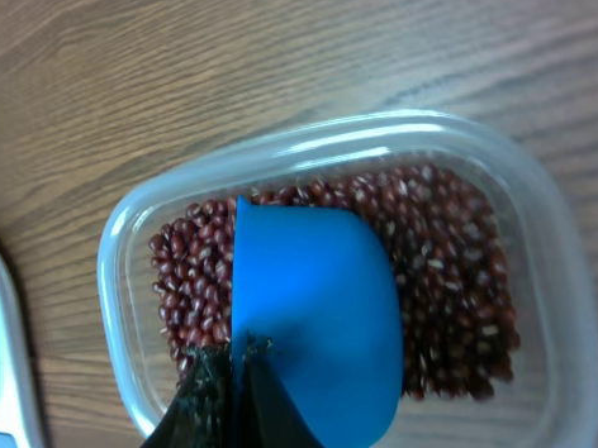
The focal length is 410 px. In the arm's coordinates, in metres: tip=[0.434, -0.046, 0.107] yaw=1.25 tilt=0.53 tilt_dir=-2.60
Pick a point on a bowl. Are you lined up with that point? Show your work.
Bowl: pixel (544, 410)
Spot straight below the gripper: (339, 270)
Error right in the picture ≈ 0.085 m
Error up in the picture ≈ -0.050 m
Picture right, in the arm's axes = (cos(yaw), sin(yaw)) = (cos(1.25), sin(1.25)) = (0.315, 0.949)
Picture up, in the arm's axes = (-sin(yaw), cos(yaw)) = (-0.949, 0.315)
Move = error right · picture right + error up · picture up = 0.085 · (0.315, 0.949) + (-0.050) · (-0.949, 0.315) = (0.074, 0.065) m
Goal = tip + move = (0.434, -0.046) + (0.074, 0.065) = (0.508, 0.019) m
Distance to move = √(0.074² + 0.065²) = 0.098 m
Lined up (within 0.02 m)? 0.098 ≥ 0.02, so no
